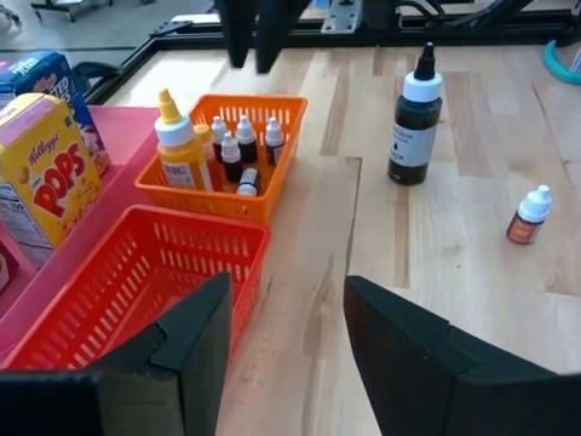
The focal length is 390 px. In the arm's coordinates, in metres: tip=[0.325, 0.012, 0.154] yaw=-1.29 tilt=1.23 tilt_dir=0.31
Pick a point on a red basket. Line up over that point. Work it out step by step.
Red basket: pixel (153, 273)
Spot straight below the gripper: below the image
Offset right in the image ≈ -0.101 m
Offset up in the image ≈ 0.143 m
Image right, in the arm's axes = (cos(yaw), sin(yaw)) = (cos(-1.29), sin(-1.29)) = (0.277, -0.961)
Image up, in the arm's axes = (-sin(yaw), cos(yaw)) = (0.961, 0.277)
Move = offset right * image right + offset up * image up = -0.101 * (0.277, -0.961) + 0.143 * (0.961, 0.277) = (0.109, 0.137) m
Goal = tip + move = (0.325, 0.012) + (0.109, 0.137) = (0.434, 0.149) m
Length of the move = sqrt(0.109^2 + 0.137^2) = 0.175 m
Lined up before moving (within 0.02 m)? 0.175 >= 0.02, so no
